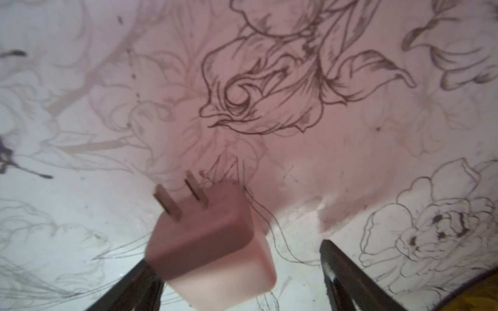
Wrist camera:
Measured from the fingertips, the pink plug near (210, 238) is 4.1 cm away.
